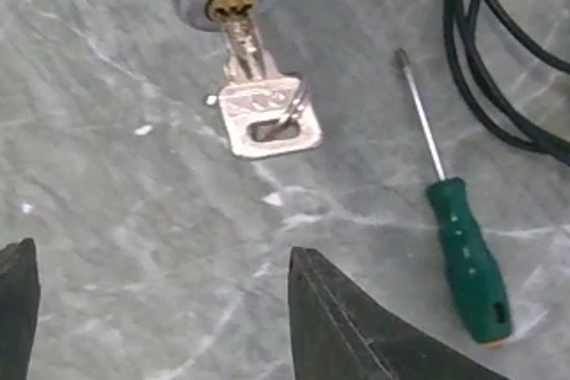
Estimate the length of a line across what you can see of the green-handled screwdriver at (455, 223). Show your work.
Physical size ≈ 16.1 cm
Edge pixels: (398, 50), (495, 343)
Apparent size = √((495 - 398)² + (343 - 50)²) = 309 px
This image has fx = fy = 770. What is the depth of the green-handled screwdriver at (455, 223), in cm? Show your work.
Depth = focal length × physical size / apparent size = 770 × 16.1 / 309 = 40.1 cm
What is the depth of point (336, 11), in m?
0.414
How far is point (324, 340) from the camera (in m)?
0.103
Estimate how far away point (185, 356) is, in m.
0.373
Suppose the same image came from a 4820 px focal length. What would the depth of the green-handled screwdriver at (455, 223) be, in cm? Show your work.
Depth = focal length × physical size / apparent size = 4820 × 16.1 / 309 = 251.1 cm
